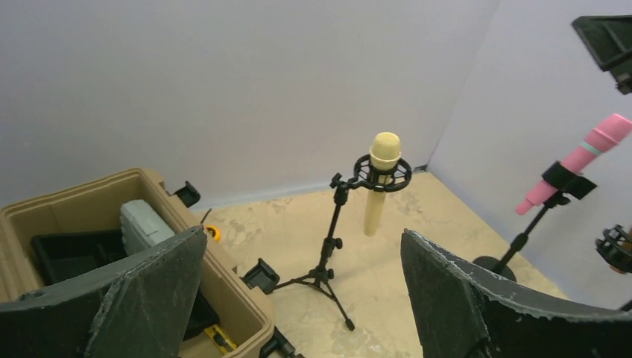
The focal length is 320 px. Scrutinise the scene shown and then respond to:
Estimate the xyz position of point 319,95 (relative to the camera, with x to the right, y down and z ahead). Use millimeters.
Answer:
(-4, -216, 798)

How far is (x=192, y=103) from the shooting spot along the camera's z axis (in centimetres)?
67.8

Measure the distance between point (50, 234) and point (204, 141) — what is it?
334 mm

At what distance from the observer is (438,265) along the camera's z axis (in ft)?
0.333

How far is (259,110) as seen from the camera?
29.71 inches

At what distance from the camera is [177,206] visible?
581mm

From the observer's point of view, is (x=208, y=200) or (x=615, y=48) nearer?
(x=615, y=48)

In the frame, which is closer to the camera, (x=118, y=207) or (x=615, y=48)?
(x=615, y=48)

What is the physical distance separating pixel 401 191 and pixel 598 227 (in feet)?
1.603

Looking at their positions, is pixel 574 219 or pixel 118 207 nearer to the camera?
pixel 118 207

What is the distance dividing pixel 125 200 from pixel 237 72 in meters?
0.345

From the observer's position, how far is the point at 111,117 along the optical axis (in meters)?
0.626

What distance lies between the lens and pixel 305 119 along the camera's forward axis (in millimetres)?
825

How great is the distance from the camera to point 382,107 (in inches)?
35.92

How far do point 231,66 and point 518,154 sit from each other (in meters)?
0.780

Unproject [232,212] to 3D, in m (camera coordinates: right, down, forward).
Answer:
(-0.229, 0.081, 0.831)

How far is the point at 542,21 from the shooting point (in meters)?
0.779

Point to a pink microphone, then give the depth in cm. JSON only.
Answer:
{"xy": [589, 153], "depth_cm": 56.0}
